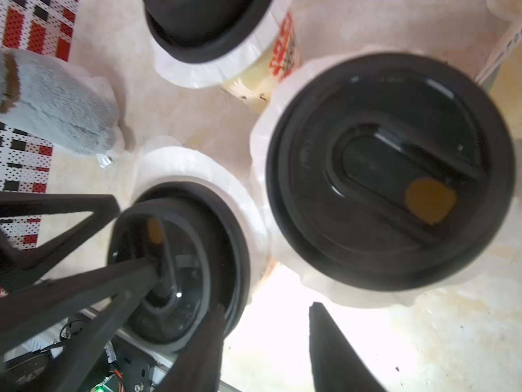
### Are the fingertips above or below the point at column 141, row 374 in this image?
above

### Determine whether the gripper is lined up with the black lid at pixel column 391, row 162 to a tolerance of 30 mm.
nope

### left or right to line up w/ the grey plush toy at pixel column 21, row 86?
left

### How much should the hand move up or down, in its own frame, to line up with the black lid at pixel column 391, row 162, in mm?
61 mm up

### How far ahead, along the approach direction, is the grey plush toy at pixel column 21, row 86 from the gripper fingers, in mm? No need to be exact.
263 mm

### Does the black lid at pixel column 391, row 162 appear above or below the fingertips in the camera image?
above

